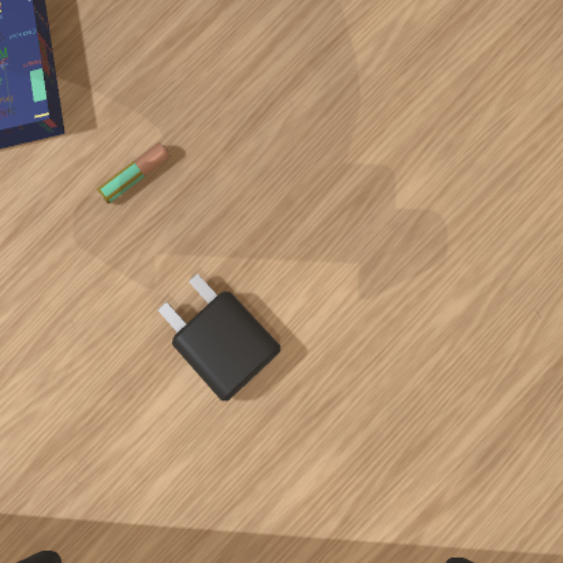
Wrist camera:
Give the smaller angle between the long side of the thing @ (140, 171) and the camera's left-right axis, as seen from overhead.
38°
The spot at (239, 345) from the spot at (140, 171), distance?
0.112 metres
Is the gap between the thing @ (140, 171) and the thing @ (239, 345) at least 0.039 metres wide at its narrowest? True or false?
True
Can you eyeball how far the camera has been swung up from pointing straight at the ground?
9°
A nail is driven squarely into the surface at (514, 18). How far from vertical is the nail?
0°
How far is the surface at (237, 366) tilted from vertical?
90°
